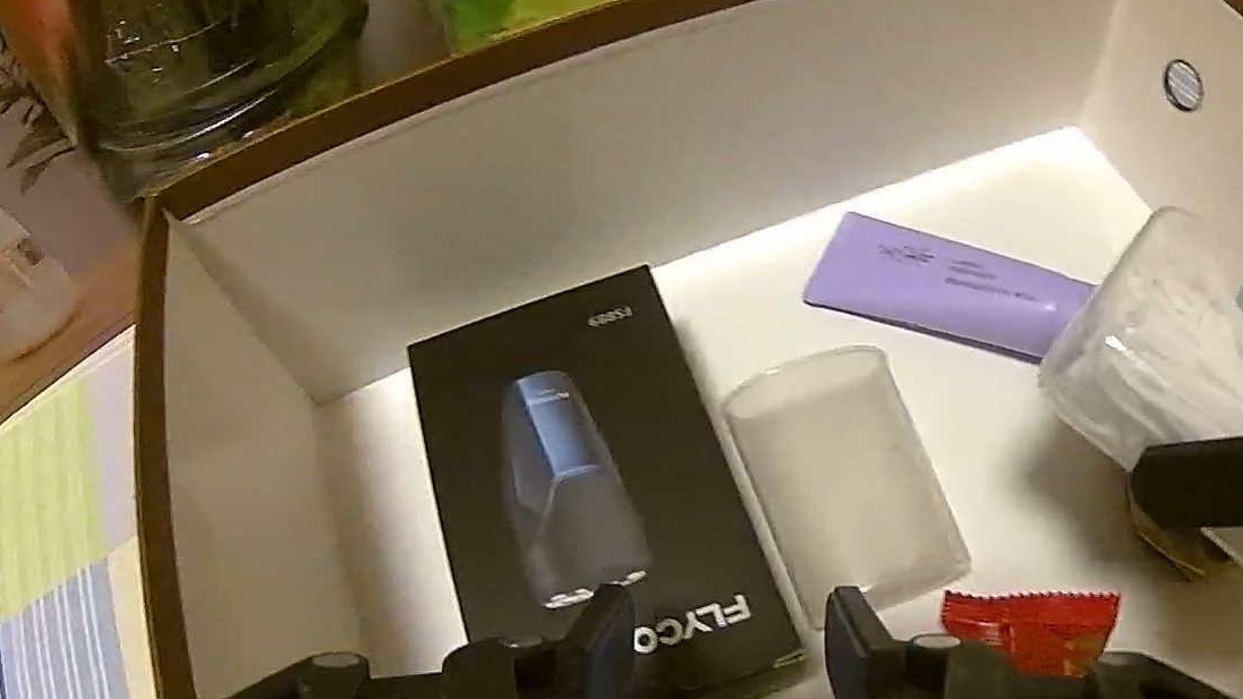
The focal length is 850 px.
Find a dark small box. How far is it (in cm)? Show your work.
Location: (577, 462)
Edge pixels: (452, 572), (727, 462)
Span in the image = √((727 − 452)² + (572 − 462)²) = 296 px
True span ≈ 7.8 cm
Distance = focal length × true span / span in the image = 850 × 7.8 / 296 = 22.4 cm
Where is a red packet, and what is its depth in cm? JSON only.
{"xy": [1043, 631], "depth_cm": 20.9}
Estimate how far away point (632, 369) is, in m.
0.236
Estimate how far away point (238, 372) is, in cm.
21.6
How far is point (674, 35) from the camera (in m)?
0.224
